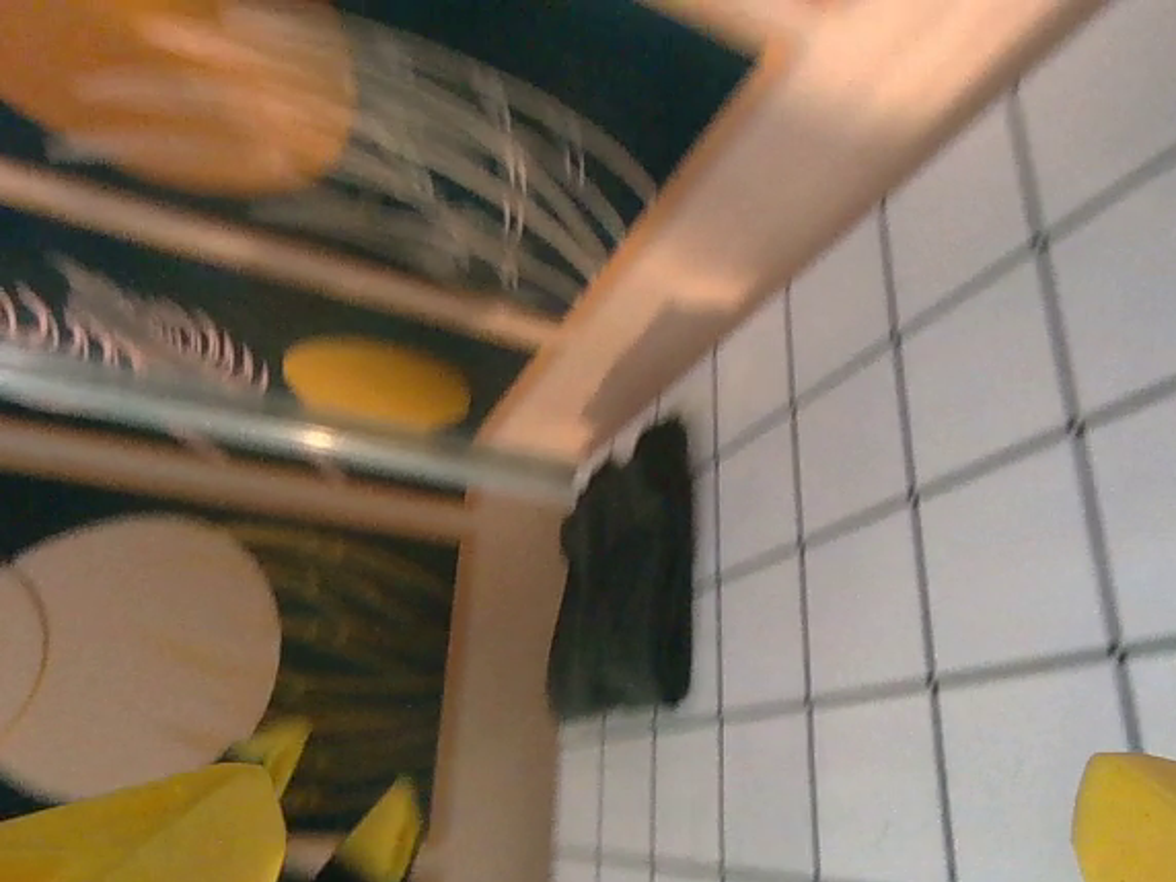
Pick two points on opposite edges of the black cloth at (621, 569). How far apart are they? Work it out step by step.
True span ≈ 19.7 cm
Edges: (618, 705), (625, 465)
Apparent span = √((625 − 618)² + (705 − 465)²) = 240 px
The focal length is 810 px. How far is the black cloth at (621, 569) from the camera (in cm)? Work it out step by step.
Depth = focal length × true span / apparent span = 810 × 19.7 / 240 = 66.5 cm
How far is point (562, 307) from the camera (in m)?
0.666
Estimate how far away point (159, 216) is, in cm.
57.2
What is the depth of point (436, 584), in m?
0.874
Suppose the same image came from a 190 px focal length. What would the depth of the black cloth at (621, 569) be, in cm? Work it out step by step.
Depth = focal length × true span / apparent span = 190 × 19.7 / 240 = 15.6 cm
